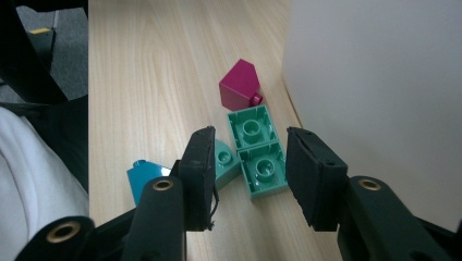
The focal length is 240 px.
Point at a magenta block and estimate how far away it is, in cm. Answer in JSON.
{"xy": [240, 85], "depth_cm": 18.3}
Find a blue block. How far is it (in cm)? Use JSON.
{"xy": [141, 175], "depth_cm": 15.4}
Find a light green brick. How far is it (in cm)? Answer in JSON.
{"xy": [256, 150], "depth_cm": 16.7}
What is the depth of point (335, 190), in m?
0.074
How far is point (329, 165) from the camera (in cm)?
7.2
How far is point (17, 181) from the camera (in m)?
0.218
